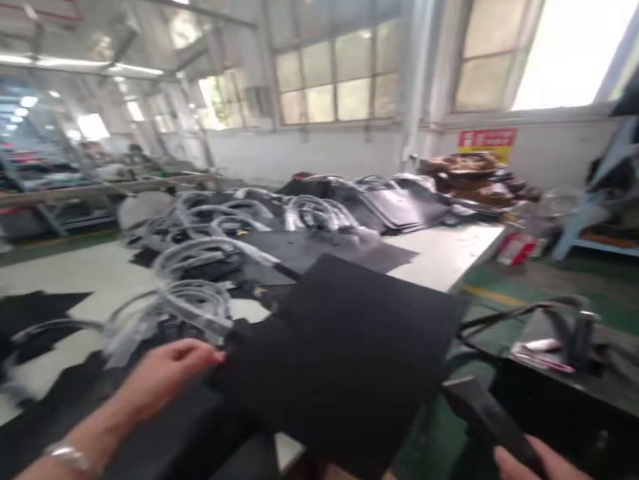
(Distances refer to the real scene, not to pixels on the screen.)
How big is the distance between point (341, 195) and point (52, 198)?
141.2cm

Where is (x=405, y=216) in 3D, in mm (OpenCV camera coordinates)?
(374, -134, 1141)

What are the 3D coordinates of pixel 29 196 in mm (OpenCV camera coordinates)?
(-1450, -282, 1470)

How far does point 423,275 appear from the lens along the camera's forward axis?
76.4 cm

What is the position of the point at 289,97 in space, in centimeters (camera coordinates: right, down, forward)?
(-43.0, -279.6, 414.3)

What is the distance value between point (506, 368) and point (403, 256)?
0.474 meters

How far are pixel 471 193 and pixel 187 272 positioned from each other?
6.209ft

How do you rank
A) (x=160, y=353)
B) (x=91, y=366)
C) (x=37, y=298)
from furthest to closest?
(x=37, y=298), (x=91, y=366), (x=160, y=353)

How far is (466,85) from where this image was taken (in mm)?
2284

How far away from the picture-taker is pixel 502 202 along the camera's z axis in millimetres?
1746

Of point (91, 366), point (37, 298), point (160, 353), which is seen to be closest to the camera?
point (160, 353)

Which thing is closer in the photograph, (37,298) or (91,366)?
(91,366)

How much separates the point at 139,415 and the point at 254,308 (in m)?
0.359

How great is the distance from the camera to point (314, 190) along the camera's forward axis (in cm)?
135.1

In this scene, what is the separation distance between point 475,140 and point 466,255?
2492 millimetres

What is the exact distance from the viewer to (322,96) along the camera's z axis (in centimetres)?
376.5

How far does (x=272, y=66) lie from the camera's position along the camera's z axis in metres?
4.051

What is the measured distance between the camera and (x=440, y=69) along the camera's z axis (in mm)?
2367

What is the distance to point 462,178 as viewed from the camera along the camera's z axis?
199.4 cm

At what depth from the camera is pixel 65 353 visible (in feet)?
1.762

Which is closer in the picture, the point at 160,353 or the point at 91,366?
the point at 160,353

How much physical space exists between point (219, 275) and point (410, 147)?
126.2cm
